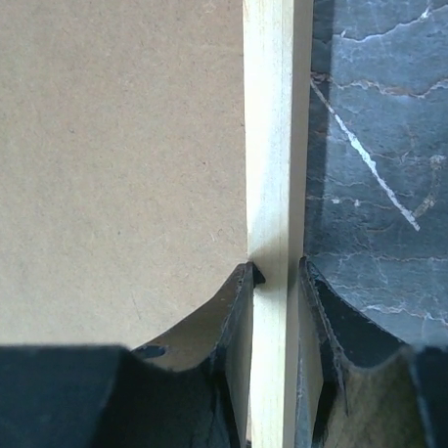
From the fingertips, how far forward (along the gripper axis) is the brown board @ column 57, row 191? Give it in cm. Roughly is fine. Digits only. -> 5
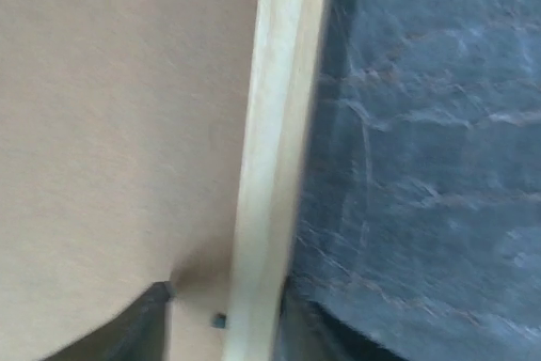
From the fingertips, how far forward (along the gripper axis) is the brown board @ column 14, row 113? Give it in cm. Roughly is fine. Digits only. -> 4
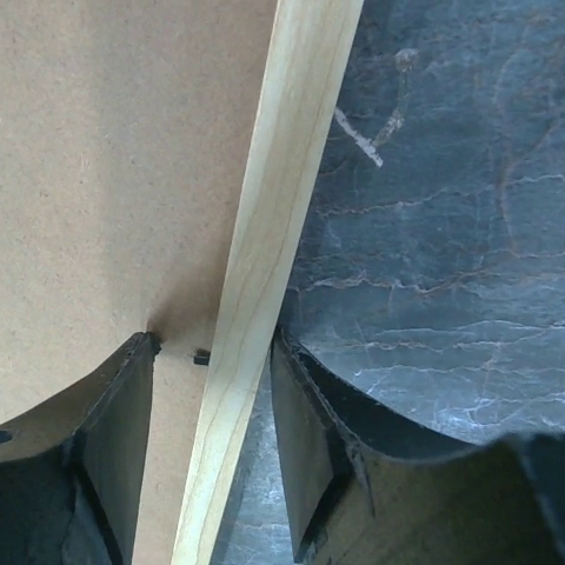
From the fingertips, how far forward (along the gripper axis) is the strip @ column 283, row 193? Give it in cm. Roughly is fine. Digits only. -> 1
